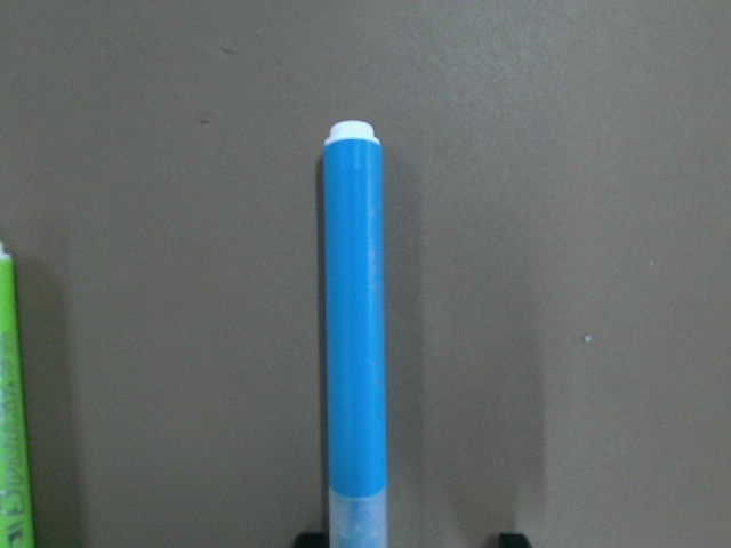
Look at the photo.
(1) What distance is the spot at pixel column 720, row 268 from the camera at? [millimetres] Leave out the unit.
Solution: 155
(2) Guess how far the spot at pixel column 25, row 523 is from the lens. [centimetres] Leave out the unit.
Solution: 13.4
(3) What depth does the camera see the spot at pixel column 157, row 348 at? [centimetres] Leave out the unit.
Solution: 14.5
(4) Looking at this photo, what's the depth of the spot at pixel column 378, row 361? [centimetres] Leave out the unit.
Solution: 13.8
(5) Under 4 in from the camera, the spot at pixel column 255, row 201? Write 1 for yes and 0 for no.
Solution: 0
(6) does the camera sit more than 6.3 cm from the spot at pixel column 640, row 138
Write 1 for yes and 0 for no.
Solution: 1
